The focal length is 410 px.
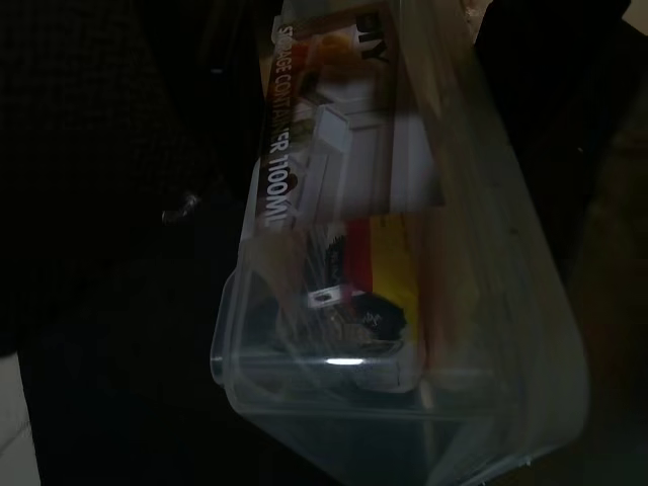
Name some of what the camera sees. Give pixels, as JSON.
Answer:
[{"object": "clear plastic storage container", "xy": [405, 263]}]

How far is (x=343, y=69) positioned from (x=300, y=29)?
2.3 centimetres

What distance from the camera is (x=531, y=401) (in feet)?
0.228

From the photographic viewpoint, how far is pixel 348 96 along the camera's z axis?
0.299ft

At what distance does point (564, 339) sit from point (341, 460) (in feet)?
0.225

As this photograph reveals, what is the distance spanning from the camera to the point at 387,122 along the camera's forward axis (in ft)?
0.278

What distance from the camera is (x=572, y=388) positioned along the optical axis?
0.071 m

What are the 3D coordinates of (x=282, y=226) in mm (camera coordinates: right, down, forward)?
(-8, -2, 79)

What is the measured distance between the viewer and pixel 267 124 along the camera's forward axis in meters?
0.092

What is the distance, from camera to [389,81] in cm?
9.1

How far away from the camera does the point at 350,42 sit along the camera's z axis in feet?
0.330

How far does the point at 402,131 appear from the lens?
0.082 metres

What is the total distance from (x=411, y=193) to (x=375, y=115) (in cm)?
2.2

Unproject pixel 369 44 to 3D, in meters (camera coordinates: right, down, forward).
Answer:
(0.011, -0.047, 0.099)

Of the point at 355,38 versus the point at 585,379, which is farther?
the point at 355,38

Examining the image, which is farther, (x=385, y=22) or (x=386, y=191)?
(x=385, y=22)
